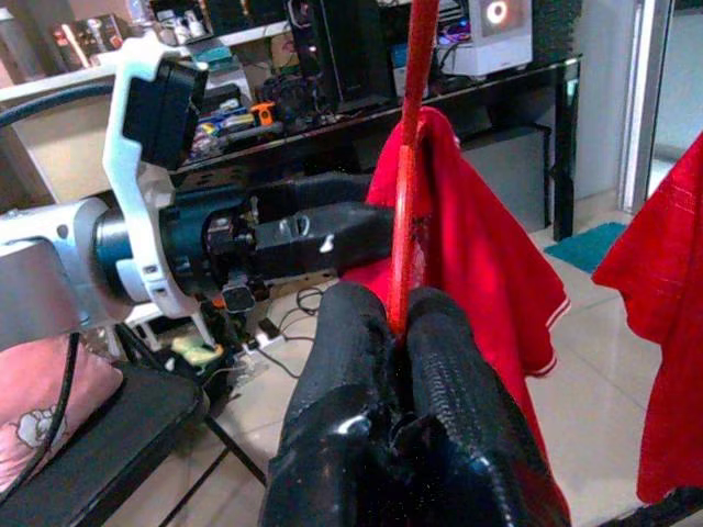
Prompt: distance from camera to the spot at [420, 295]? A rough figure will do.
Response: about 4 inches

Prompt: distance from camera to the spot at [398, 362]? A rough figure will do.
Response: about 3 inches

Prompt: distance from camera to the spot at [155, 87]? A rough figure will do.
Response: about 6 inches

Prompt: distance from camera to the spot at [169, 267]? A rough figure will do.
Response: about 7 inches

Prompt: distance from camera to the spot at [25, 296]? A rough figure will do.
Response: about 7 inches

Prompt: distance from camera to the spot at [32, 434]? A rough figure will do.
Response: about 31 inches

